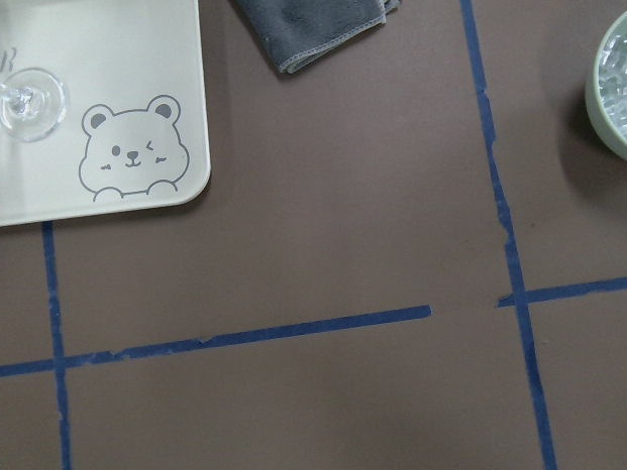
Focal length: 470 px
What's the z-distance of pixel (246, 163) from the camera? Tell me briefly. 16.2 in or so.
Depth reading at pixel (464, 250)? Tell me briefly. Close to 15.2 in.
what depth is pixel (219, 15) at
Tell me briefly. 16.9 in or so.
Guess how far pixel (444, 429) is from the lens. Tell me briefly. Depth: 14.7 in.
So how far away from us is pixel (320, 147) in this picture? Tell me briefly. Estimated at 16.0 in.
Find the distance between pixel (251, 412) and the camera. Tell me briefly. The camera is 15.3 in from pixel (251, 412).
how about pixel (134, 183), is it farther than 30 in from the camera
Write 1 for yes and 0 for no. 0
